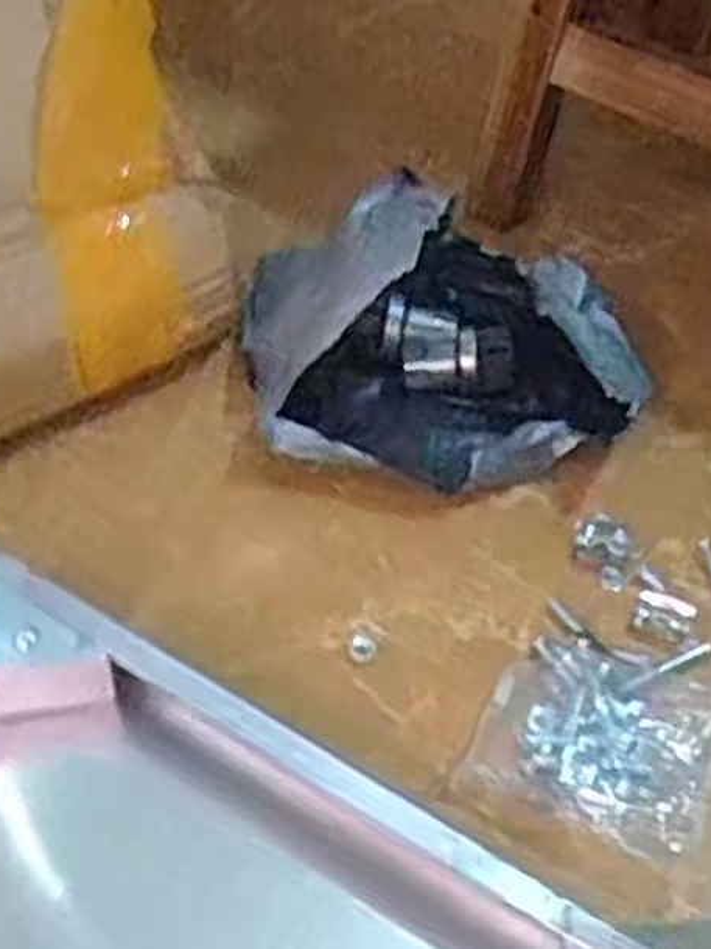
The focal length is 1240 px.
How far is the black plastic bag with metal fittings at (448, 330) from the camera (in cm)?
71.4
